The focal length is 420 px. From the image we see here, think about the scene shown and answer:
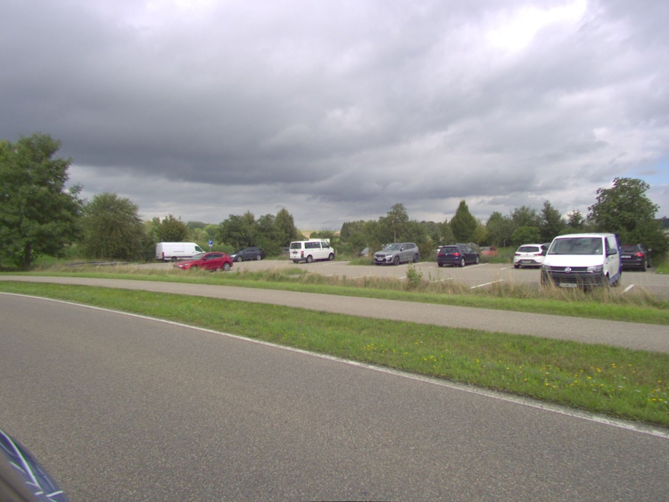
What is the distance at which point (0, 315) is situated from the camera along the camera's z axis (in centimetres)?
1085

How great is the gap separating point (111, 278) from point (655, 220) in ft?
108

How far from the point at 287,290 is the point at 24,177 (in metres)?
29.1

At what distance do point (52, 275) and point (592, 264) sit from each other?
107 ft

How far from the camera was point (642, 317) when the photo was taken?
9.01 metres

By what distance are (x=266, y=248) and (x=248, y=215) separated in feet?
65.9

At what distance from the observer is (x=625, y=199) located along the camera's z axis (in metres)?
25.0

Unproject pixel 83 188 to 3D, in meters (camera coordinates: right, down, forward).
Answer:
(-22.60, -5.55, 38.69)

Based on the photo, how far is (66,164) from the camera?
37518 mm

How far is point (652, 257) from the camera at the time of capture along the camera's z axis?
943 inches

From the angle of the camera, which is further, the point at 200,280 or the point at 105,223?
the point at 105,223

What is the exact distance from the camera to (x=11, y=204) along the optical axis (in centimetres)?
3324

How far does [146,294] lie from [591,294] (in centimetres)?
1579

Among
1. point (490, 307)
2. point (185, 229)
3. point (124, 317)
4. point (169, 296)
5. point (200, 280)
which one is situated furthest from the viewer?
point (185, 229)

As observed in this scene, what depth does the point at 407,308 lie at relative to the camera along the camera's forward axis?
37.5ft

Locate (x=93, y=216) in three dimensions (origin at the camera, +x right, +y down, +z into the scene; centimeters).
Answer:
(-2773, -383, 4921)

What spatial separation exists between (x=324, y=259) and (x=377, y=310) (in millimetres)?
28079

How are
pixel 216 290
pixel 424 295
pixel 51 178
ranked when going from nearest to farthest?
pixel 424 295, pixel 216 290, pixel 51 178

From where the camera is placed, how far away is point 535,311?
10232 mm

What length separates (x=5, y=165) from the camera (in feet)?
120

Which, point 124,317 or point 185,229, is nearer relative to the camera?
point 124,317

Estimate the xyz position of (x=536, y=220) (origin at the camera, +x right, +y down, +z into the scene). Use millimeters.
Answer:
(26407, -3840, 53452)

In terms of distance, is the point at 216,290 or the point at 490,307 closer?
the point at 490,307
